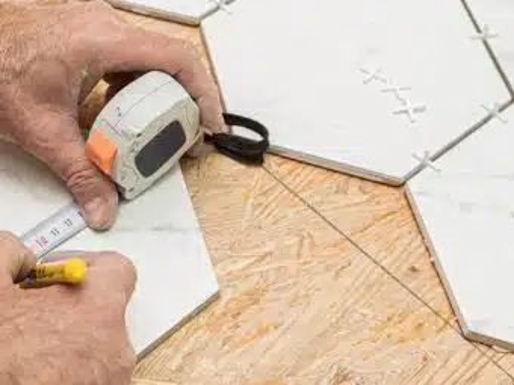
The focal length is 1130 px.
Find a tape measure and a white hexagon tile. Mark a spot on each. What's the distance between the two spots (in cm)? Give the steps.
Tape measure: at (30, 239), depth: about 67.1 cm
White hexagon tile: at (354, 67), depth: about 73.7 cm
Gap across the image: about 23.3 cm
Depth gap = 73.7 - 67.1 = 6.6 cm
Straight-line distance = sqrt(gap across the image^2 + depth gap^2) = sqrt(23.3^2 + 6.6^2) = 24.2 cm
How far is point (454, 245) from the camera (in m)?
0.660
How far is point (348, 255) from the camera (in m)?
0.664
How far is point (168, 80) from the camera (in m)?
0.656
